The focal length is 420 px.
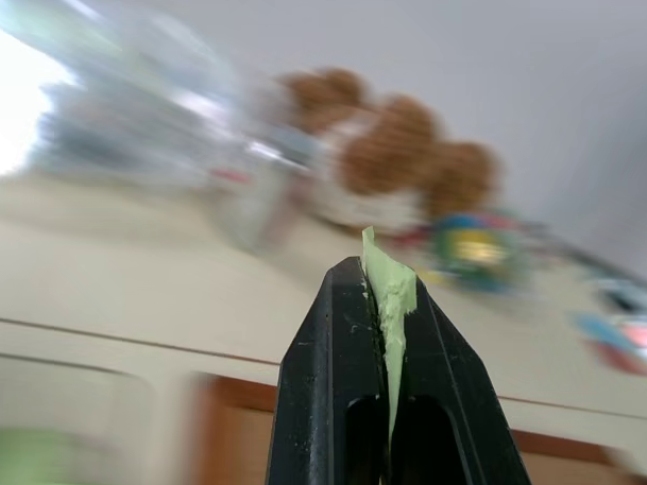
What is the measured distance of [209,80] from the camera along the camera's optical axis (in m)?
0.409

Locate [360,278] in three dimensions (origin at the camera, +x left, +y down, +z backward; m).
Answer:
(-0.007, 0.007, -0.082)

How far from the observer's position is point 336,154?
0.394 meters

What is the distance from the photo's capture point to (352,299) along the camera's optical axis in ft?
0.247

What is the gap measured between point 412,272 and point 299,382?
30mm

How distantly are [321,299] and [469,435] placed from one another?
0.034 meters

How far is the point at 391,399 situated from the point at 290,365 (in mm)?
16

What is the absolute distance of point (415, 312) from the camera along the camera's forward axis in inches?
2.84

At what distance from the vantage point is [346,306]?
7.4 centimetres

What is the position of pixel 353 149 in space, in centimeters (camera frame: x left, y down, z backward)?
(-2.7, -8.5, -38.2)

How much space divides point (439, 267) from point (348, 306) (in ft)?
1.244

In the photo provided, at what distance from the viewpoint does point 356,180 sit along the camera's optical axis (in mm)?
383

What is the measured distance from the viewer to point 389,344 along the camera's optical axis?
68 millimetres

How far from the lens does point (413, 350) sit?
6.6cm

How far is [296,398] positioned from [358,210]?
337 millimetres

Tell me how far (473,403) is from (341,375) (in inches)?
0.76

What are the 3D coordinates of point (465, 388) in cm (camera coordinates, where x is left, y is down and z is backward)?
(-2.1, 2.2, -6.2)

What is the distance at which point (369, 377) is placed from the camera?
0.203 feet
